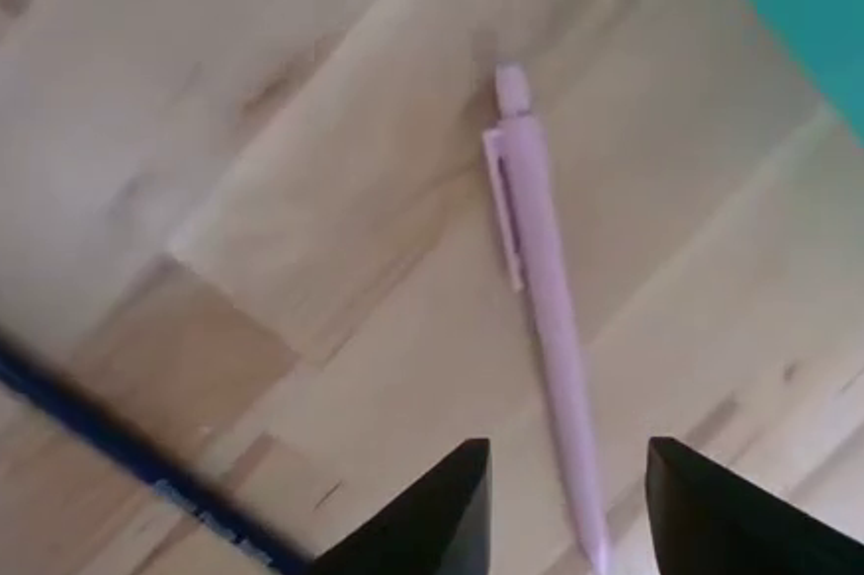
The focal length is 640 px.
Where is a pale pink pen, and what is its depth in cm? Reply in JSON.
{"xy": [515, 143], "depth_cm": 15.0}
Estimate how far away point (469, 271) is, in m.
0.159
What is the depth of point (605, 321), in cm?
17.3
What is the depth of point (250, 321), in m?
0.151
